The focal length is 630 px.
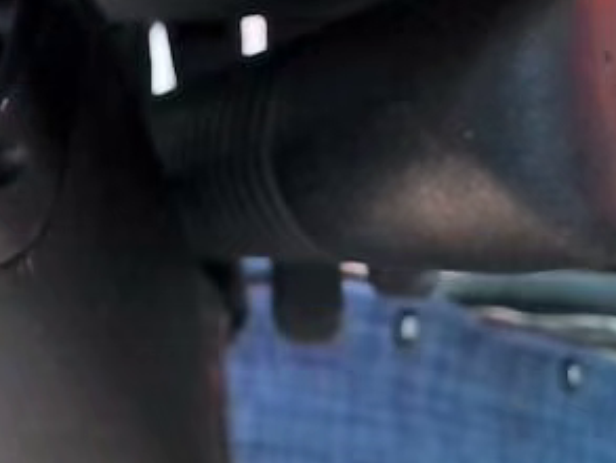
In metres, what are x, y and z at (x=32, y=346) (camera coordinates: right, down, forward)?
(-0.029, 0.012, 0.064)

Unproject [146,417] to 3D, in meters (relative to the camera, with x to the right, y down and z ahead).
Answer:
(-0.020, 0.023, 0.076)

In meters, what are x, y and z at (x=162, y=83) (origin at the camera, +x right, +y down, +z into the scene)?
(-0.026, -0.026, 0.108)

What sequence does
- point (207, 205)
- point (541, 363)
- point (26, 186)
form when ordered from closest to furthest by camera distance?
point (26, 186)
point (207, 205)
point (541, 363)

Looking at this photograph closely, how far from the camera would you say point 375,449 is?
0.25m

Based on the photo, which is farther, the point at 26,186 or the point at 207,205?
the point at 207,205

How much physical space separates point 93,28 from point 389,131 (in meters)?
0.03

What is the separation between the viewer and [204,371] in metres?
0.08

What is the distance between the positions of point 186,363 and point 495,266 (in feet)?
0.13

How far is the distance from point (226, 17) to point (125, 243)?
0.04 m

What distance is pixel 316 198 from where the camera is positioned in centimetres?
7.1

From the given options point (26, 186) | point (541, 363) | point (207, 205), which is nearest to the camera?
point (26, 186)

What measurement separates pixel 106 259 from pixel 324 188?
0.082 ft

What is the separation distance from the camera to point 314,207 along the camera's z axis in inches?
2.81

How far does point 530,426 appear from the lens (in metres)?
0.32

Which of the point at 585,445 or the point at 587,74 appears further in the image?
the point at 585,445

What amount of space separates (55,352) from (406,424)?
0.728 ft

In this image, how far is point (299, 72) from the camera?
0.240 feet

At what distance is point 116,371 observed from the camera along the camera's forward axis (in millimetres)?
70

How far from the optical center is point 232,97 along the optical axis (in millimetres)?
79

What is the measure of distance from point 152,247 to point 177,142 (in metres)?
0.02

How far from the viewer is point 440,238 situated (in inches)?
2.63
